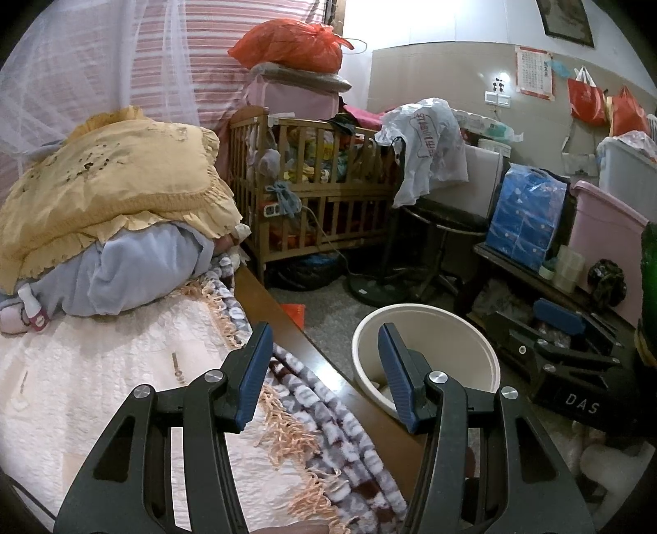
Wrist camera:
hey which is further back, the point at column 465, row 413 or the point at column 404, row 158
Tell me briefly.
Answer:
The point at column 404, row 158 is deeper.
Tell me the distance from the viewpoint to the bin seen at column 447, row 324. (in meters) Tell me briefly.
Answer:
Depth: 0.463 metres.
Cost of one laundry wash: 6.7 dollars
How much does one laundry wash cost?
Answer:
6.7 dollars
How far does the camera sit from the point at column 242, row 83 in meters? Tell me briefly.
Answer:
1.214 metres from the camera.
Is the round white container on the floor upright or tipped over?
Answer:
Upright
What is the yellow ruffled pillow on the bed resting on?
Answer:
It is resting on a pile of light blue-grey bedding.
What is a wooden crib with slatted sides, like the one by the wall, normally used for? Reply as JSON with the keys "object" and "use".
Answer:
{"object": "wooden crib", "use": "a baby sleeping safely"}
